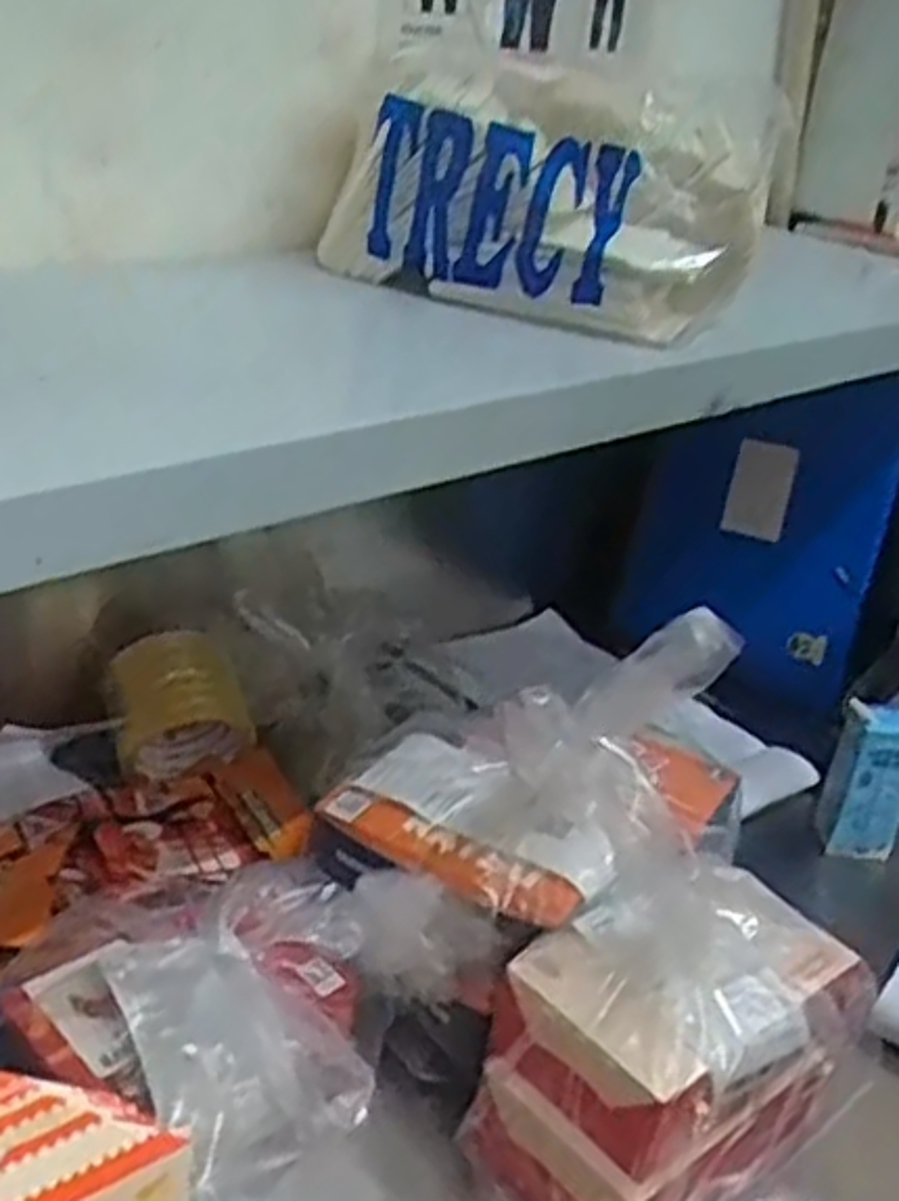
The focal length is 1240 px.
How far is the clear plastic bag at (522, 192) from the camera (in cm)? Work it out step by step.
Edges: (356, 148), (762, 225)
True size ~ 26.0 cm
Size in the image = sqrt((762 - 356)**2 + (225 - 148)**2) = 413 px
Depth = focal length * true size / size in the image = 1240 * 26.0 / 413 = 78.1 cm
